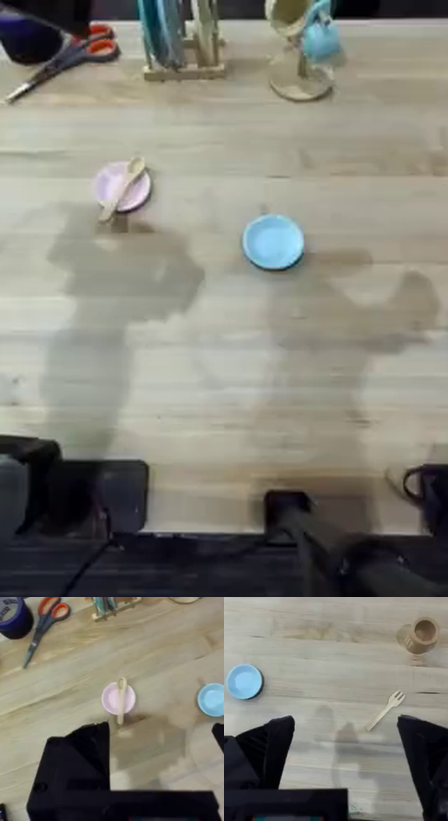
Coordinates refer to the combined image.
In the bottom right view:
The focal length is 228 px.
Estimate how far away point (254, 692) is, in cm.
50.0
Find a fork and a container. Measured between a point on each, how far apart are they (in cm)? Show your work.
Fork: pixel (385, 711), depth ~ 49.3 cm
Container: pixel (420, 635), depth ~ 48.8 cm
Gap across the image ~ 18.1 cm
Depth gap = 49.3 - 48.8 = 0.5 cm
Total distance = sqrt(gap across the image**2 + depth gap**2) = sqrt(18.1**2 + 0.5**2) = 18.1 cm
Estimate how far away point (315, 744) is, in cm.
49.4
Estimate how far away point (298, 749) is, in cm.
49.3
